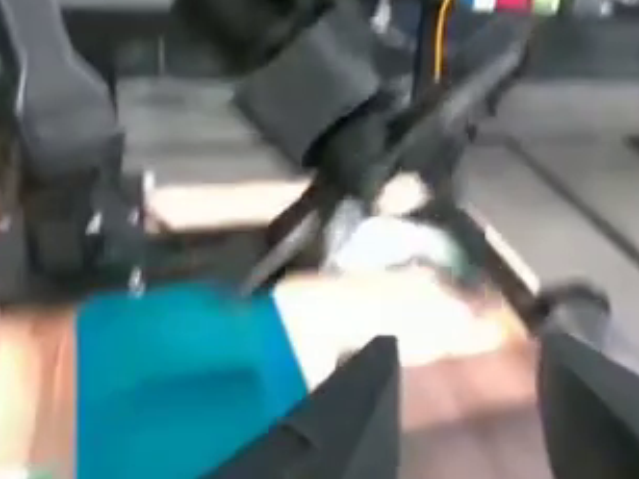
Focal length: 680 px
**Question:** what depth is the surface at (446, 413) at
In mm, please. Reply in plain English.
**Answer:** The surface at (446, 413) sits about 472 mm away.

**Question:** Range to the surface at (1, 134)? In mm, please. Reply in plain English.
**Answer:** Depth: 518 mm.

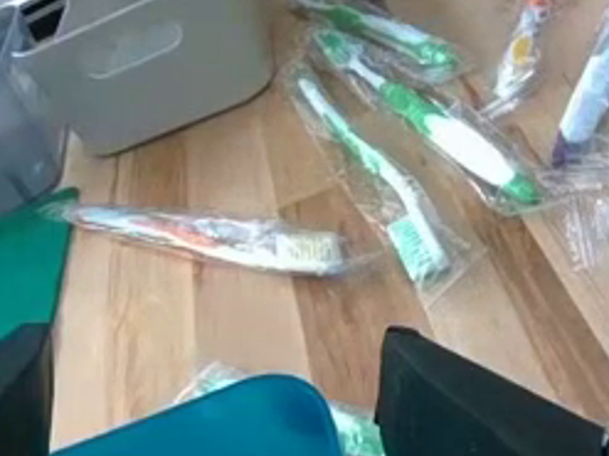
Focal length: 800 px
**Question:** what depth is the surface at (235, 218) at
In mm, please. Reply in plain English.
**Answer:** The surface at (235, 218) sits about 384 mm away.

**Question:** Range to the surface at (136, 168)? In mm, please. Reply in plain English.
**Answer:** Depth: 457 mm.

